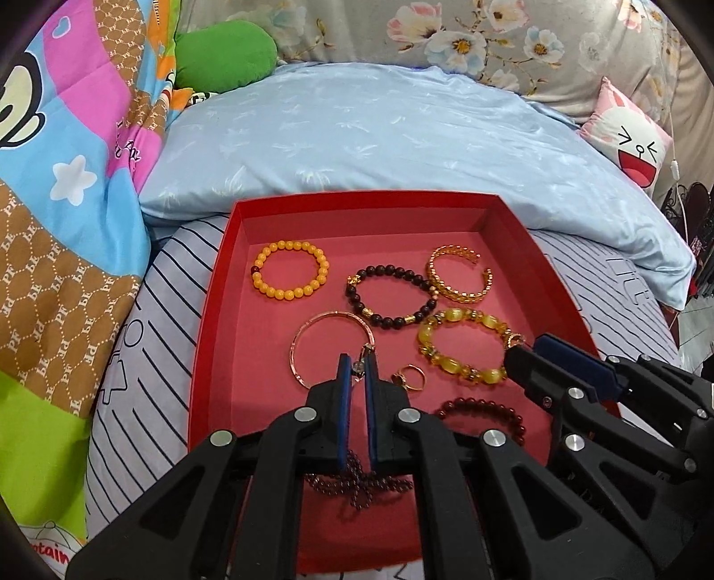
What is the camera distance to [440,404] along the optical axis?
6.20 inches

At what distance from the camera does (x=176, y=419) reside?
0.455 feet

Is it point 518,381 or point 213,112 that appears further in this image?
point 213,112

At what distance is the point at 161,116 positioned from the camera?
0.291m

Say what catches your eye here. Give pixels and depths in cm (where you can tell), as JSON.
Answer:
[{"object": "thin bangle", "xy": [333, 313]}, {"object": "ring", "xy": [413, 377]}, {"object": "cartoon monkey blanket", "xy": [67, 201]}, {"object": "light blue quilt", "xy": [379, 134], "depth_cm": 32.0}, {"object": "red tray", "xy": [210, 321], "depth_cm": 14.1}, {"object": "green plush", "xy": [223, 54]}]

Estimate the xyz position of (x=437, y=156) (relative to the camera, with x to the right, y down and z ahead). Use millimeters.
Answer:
(96, -160, 292)

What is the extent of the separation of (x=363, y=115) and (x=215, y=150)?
229mm

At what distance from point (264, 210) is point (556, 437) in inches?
9.13

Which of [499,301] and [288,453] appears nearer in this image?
[288,453]

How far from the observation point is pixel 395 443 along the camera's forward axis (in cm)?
7.0

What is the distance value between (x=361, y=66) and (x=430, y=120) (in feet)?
1.744

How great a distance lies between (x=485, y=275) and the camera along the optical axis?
0.220m

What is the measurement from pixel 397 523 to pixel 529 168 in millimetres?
432

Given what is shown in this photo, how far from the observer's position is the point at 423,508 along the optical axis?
0.047 metres

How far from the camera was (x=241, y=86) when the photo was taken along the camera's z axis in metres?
0.560

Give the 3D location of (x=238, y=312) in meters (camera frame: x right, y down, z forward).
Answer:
(-0.088, 0.017, 0.191)

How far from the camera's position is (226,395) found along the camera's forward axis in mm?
147

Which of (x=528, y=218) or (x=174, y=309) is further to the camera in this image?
(x=528, y=218)
